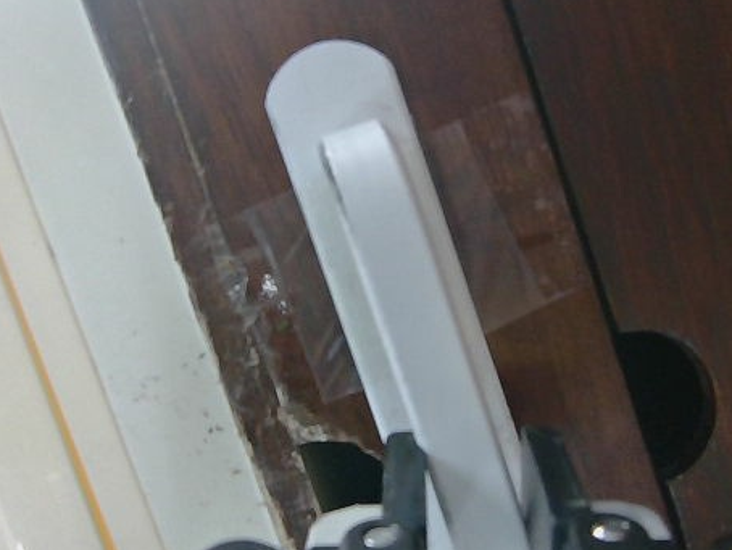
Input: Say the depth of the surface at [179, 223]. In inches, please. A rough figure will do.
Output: I'd estimate 7 in.
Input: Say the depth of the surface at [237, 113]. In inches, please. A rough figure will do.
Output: I'd estimate 7 in.
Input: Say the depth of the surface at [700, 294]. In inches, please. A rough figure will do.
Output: I'd estimate 7 in.
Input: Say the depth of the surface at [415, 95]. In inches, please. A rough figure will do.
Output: I'd estimate 7 in.
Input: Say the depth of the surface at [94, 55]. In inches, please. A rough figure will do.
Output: I'd estimate 7 in.
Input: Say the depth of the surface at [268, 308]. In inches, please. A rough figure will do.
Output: I'd estimate 7 in.
